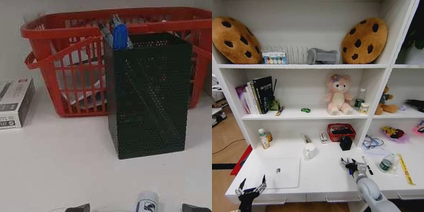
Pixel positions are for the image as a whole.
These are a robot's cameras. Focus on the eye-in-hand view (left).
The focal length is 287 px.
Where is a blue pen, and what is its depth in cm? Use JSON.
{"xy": [120, 37], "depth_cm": 23.4}
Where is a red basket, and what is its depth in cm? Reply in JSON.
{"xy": [76, 52], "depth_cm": 33.0}
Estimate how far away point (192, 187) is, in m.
0.25
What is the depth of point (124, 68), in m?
0.25
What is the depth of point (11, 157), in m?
0.31
